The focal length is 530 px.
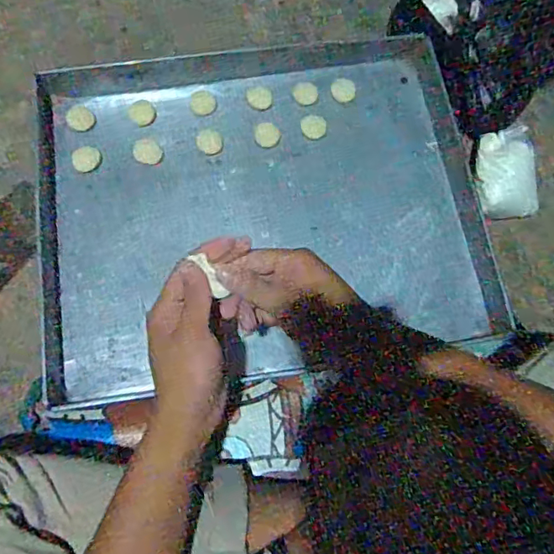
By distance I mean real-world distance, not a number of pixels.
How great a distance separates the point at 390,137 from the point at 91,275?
42.2 cm

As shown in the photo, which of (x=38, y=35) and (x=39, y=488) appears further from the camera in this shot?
(x=38, y=35)

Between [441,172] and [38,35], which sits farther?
[38,35]

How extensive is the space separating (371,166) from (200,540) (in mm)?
480

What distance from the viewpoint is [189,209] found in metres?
0.669

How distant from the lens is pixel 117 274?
63.4 centimetres

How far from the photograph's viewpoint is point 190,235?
65.8 cm

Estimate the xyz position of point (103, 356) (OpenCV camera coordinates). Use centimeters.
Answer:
(-19.6, 9.0, 59.9)

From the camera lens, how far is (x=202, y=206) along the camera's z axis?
670 millimetres

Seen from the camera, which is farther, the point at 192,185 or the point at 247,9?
the point at 247,9

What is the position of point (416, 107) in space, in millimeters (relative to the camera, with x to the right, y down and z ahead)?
(187, -228, 711)

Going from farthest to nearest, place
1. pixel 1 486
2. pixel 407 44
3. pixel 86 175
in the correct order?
pixel 407 44
pixel 86 175
pixel 1 486

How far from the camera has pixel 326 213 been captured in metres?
0.676

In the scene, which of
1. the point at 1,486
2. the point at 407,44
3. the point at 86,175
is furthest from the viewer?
the point at 407,44

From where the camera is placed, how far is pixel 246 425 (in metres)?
0.589

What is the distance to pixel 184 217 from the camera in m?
0.665

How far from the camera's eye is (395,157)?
69.9 centimetres

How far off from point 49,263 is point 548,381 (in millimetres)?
525

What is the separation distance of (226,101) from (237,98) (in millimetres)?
16

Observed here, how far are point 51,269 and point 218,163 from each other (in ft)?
0.792

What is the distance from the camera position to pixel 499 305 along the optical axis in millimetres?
632

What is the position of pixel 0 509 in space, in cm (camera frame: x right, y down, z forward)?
(-21.5, 18.1, 41.2)

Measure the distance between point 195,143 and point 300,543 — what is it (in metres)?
0.481
